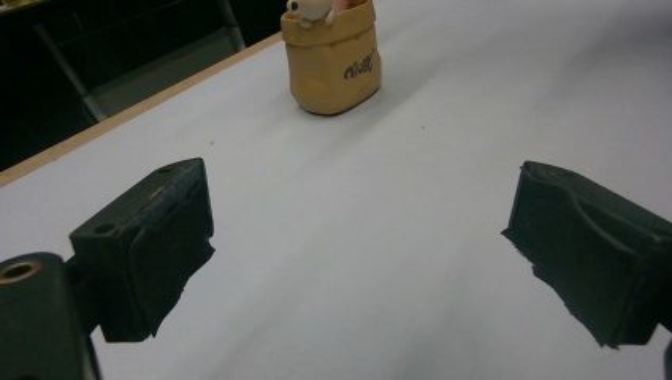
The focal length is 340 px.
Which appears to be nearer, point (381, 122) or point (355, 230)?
point (355, 230)

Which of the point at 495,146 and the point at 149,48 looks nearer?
the point at 495,146

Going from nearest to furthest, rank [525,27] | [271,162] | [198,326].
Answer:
[198,326]
[271,162]
[525,27]

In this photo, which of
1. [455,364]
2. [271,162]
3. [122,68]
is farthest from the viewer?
[122,68]

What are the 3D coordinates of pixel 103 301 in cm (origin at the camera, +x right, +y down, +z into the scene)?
(-4.6, 2.3, 6.8)

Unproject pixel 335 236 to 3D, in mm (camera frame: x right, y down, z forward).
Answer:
(1, 27, 192)

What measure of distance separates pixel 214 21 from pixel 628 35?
1801 mm

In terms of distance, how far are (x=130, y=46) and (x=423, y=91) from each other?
1641mm

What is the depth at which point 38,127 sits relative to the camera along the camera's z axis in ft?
4.226

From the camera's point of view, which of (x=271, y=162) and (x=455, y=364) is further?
(x=271, y=162)

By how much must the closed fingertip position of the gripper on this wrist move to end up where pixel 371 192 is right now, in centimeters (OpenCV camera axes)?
(1.2, -0.5, 10.1)

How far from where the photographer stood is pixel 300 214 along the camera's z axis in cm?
21.0

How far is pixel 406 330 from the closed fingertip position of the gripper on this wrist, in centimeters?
6.5

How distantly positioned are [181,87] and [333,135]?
317 millimetres

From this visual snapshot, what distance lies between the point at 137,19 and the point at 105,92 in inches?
14.08

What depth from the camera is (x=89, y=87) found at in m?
1.398

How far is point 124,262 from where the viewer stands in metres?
0.066

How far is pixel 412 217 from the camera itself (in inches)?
7.54

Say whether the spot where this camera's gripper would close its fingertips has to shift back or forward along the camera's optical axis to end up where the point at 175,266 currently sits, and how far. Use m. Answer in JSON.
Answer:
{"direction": "back", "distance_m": 0.031}

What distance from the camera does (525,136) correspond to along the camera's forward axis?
0.226 m

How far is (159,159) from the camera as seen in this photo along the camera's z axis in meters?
0.297

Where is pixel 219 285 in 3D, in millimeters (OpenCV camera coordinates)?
(-61, 51, 181)

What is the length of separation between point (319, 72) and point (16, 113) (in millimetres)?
1512

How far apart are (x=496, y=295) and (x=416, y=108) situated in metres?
0.172

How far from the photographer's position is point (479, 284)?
0.154 m

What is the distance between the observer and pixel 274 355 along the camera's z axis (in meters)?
0.147

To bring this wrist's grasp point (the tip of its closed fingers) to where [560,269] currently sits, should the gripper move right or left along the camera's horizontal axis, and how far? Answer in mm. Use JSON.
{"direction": "right", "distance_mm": 41}
